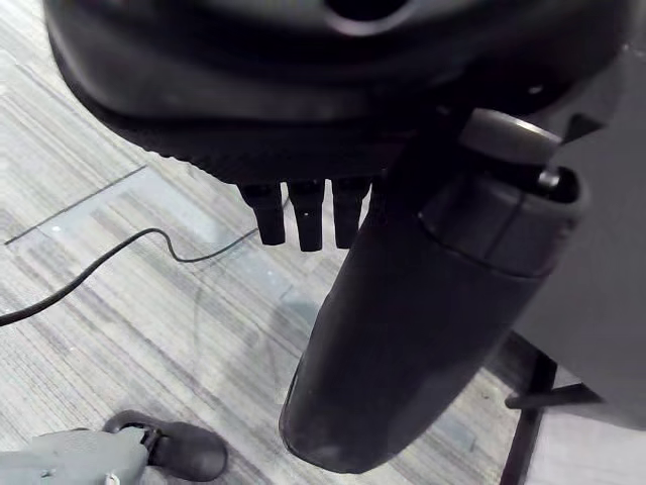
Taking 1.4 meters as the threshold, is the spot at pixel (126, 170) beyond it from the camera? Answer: no
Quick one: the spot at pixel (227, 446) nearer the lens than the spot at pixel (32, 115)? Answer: yes
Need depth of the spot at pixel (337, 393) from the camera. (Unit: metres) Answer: 0.084 meters
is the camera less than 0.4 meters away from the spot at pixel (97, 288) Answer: no
